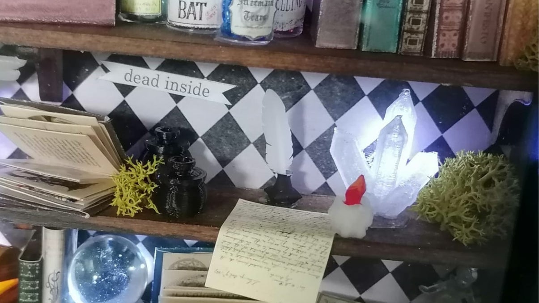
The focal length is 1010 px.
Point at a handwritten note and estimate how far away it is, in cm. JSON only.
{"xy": [272, 255], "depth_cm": 18.5}
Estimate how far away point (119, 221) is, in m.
0.187
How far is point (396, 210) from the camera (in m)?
0.194
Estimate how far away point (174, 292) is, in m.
0.208
